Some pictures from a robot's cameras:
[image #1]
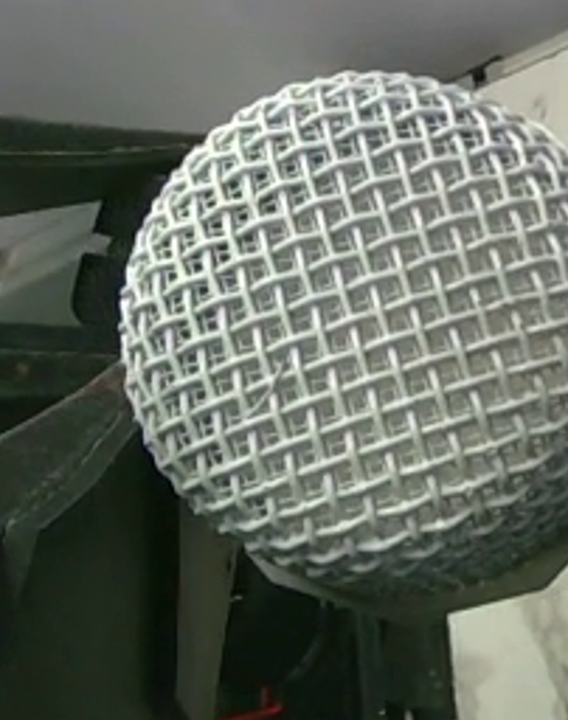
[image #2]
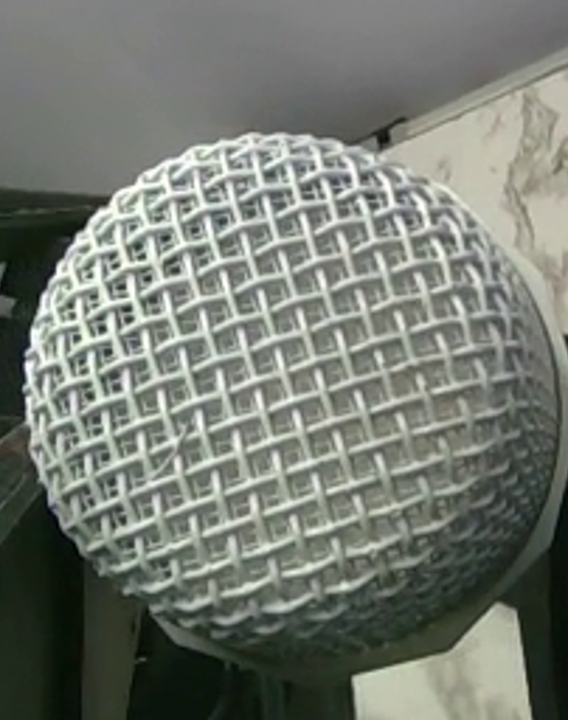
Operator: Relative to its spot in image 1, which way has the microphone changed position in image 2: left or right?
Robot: left
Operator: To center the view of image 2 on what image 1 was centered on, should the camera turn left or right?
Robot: left
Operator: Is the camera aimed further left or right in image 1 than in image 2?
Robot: left
